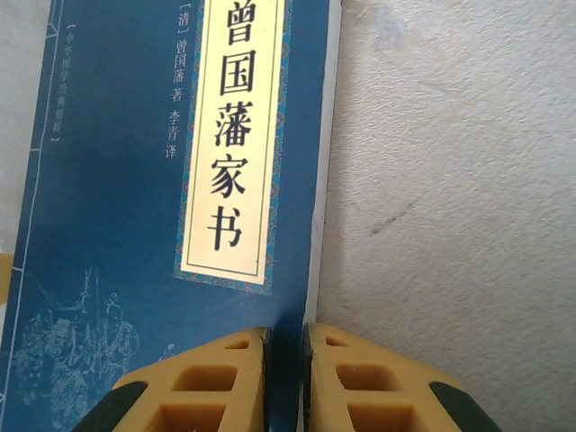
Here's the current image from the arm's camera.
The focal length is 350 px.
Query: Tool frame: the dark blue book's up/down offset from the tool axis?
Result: Just 2.6 cm up.
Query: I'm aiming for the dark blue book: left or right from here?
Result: left
